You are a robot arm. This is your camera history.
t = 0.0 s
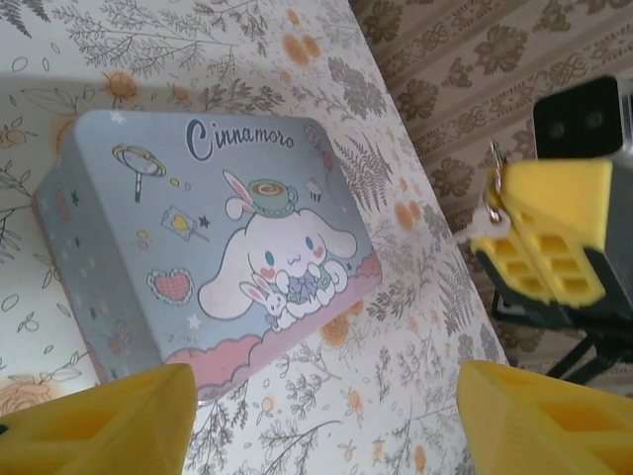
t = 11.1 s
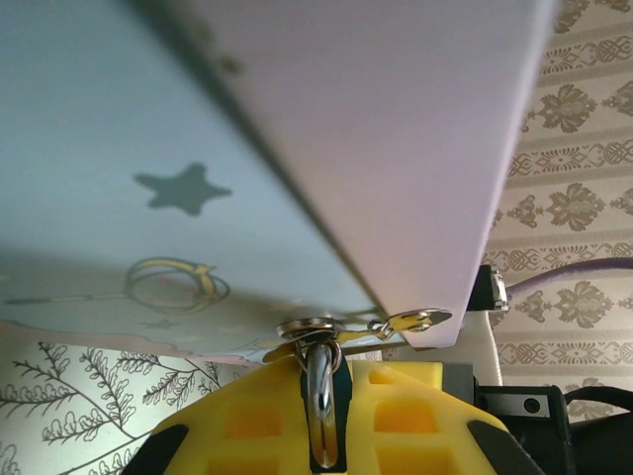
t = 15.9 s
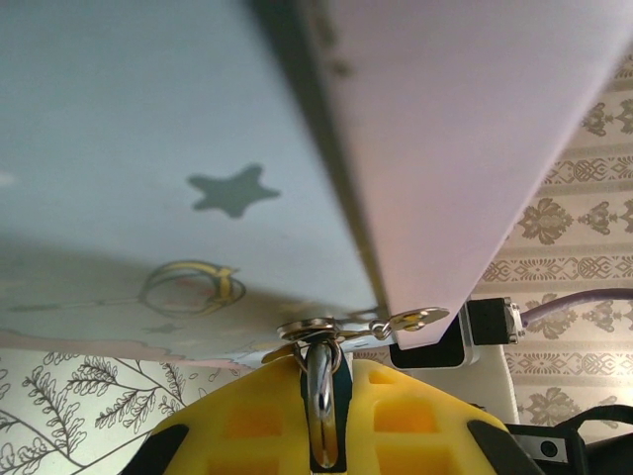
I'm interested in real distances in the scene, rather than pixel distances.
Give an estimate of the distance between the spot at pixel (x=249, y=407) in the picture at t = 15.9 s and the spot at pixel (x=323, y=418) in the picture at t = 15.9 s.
approximately 15 mm
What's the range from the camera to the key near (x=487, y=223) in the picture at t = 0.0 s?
approximately 148 mm
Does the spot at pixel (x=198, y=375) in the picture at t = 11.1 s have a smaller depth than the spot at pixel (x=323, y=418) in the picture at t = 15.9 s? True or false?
false
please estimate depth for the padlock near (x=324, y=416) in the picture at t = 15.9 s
approximately 65 mm
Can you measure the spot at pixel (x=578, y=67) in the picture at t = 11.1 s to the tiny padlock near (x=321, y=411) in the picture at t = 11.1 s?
approximately 656 mm
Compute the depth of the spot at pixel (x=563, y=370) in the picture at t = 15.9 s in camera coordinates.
approximately 568 mm
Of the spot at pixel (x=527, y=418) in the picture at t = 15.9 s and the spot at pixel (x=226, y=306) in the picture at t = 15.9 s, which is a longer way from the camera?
the spot at pixel (x=527, y=418) in the picture at t = 15.9 s
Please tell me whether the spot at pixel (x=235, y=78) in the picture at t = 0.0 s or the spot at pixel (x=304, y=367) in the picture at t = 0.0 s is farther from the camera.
the spot at pixel (x=235, y=78) in the picture at t = 0.0 s
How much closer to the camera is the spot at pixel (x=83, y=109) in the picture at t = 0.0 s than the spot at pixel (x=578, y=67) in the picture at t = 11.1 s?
309 mm
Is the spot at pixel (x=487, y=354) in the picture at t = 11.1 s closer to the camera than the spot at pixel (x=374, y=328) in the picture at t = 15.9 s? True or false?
false
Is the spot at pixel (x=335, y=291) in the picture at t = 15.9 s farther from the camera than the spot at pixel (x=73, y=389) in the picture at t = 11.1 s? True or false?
false
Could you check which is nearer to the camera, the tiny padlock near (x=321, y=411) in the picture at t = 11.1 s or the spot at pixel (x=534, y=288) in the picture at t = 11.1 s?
the tiny padlock near (x=321, y=411) in the picture at t = 11.1 s
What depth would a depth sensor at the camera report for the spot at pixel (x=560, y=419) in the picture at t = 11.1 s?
approximately 149 mm
